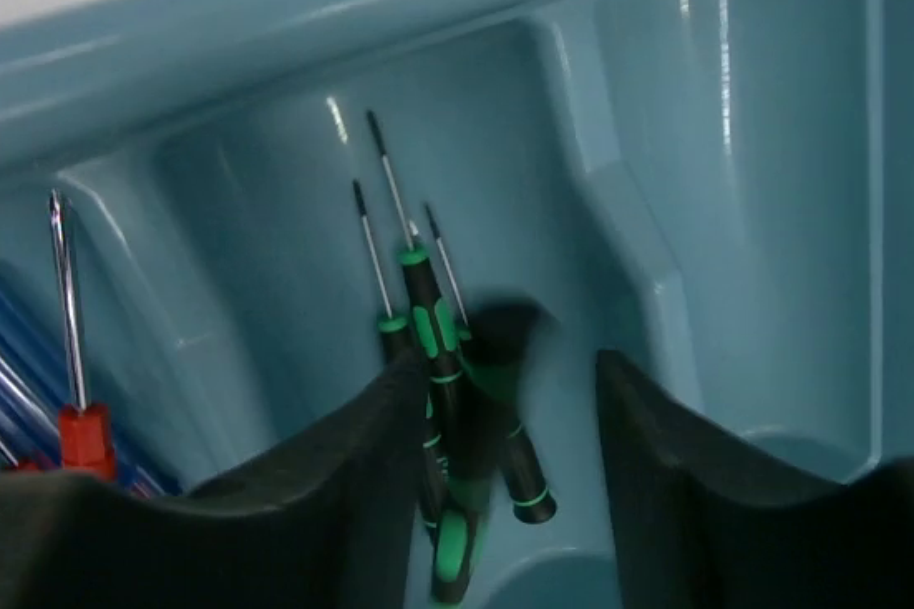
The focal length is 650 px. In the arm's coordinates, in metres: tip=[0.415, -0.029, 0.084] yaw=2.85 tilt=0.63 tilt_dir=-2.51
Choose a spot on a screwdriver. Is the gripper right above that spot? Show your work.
Screwdriver: at (87, 448)
Spot straight below the gripper: (409, 253)
Offset right in the image ≈ -0.098 m
Offset up in the image ≈ -0.034 m
Image right, in the arm's axes = (cos(yaw), sin(yaw)) = (cos(2.85), sin(2.85)) = (-0.958, 0.287)
Image up, in the arm's axes = (-sin(yaw), cos(yaw)) = (-0.287, -0.958)
Move = offset right · image right + offset up · image up = -0.098 · (-0.958, 0.287) + (-0.034) · (-0.287, -0.958) = (0.104, 0.004) m
New position = tip + move = (0.415, -0.029) + (0.104, 0.004) = (0.519, -0.025) m
Length of the move = √(0.104² + 0.004²) = 0.104 m
Lined up (within 0.02 m)? 0.104 ≥ 0.02, so no
